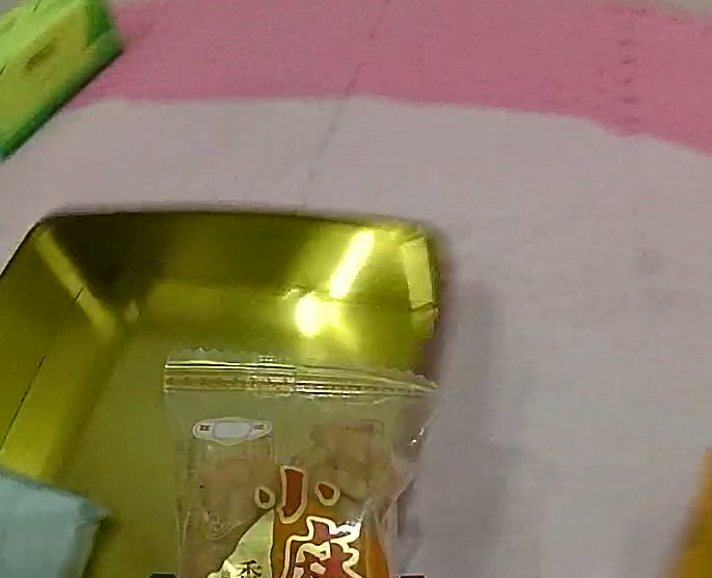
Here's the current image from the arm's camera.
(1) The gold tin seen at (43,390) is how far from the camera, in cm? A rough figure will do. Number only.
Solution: 26
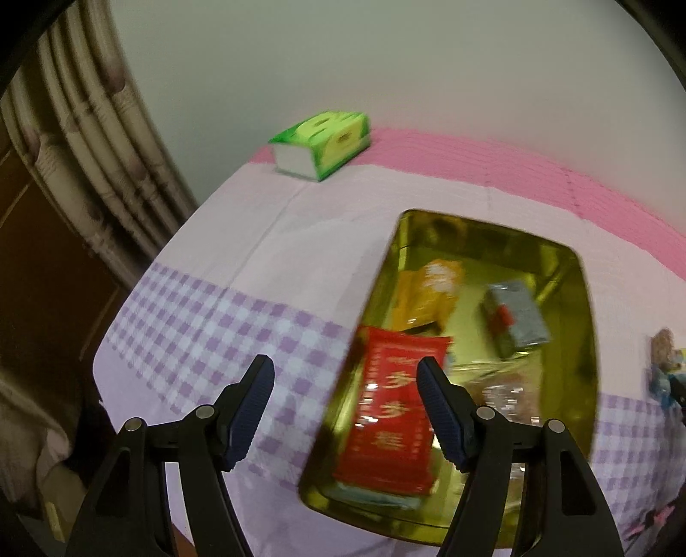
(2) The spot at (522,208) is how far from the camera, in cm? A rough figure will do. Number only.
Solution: 27
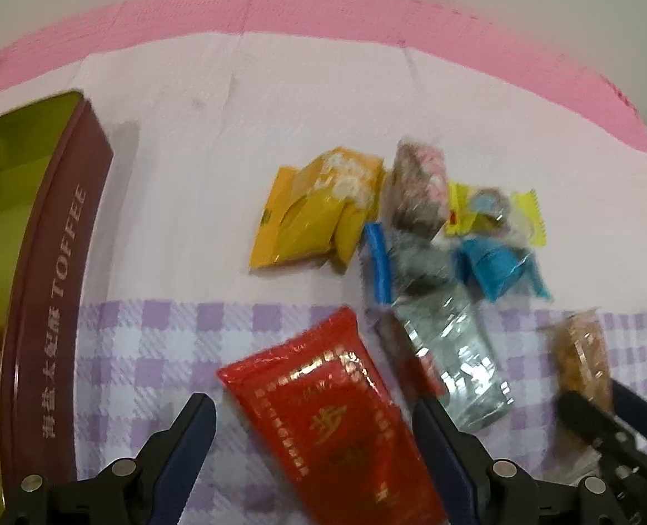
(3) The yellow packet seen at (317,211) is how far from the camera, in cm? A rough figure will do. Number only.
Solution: 14
